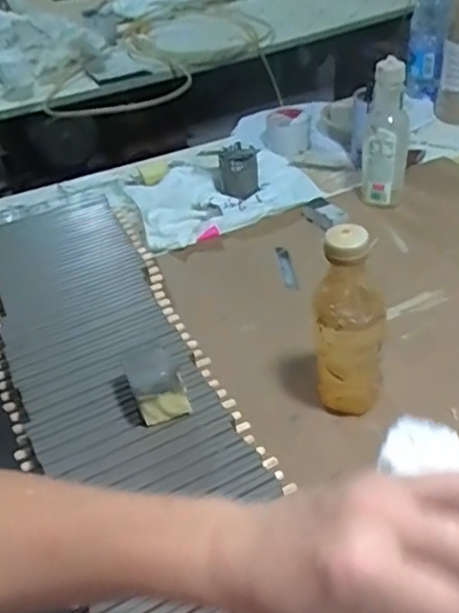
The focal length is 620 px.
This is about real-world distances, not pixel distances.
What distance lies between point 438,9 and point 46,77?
80.3cm

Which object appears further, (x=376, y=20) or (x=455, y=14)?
(x=376, y=20)

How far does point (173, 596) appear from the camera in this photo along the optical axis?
10.67 inches

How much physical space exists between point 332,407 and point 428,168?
532 mm

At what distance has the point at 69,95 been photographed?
4.339 feet

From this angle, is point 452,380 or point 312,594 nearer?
point 312,594

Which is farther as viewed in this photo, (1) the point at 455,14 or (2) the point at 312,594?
(1) the point at 455,14

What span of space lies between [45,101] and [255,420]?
0.82 metres

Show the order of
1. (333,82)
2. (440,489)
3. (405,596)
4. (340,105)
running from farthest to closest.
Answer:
(333,82), (340,105), (440,489), (405,596)

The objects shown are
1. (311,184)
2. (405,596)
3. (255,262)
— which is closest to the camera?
(405,596)

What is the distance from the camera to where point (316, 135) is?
118.0 cm

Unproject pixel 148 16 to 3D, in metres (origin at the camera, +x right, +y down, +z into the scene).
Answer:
(-0.187, -0.682, 1.545)

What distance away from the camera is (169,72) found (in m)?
1.39

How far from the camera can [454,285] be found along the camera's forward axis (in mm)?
804

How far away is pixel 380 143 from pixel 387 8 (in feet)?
3.69

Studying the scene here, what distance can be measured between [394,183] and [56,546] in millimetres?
784

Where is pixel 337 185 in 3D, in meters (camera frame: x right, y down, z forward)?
(0.181, -0.199, 1.030)

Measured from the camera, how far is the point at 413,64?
1241 mm

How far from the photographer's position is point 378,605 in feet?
0.71

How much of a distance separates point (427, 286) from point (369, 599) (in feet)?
2.10

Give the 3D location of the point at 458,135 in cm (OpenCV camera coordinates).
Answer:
(43.6, -32.4, 116.9)

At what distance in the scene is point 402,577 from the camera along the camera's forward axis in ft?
0.71

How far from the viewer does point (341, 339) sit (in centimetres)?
57.9
